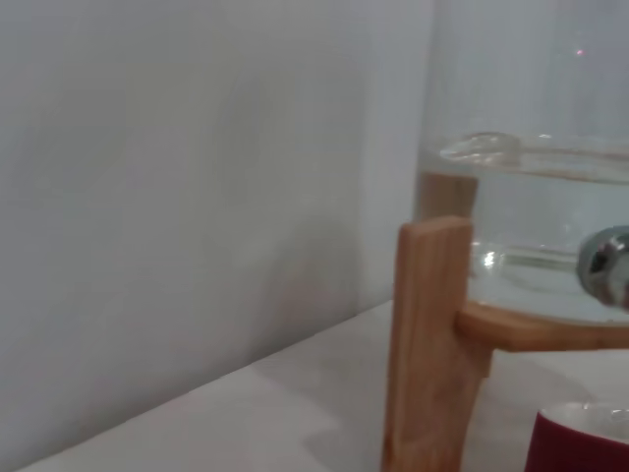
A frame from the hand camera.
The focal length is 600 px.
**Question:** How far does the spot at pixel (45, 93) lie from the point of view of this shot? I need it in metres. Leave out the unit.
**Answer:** 0.290

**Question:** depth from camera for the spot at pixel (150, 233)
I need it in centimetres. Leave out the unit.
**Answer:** 34.8

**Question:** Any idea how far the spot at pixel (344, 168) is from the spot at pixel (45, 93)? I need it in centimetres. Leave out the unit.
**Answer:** 22.0

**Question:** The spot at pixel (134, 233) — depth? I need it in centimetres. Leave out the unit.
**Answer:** 34.1

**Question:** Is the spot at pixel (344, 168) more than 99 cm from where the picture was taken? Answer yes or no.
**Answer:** No.

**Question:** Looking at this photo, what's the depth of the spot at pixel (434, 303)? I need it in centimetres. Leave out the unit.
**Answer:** 26.0

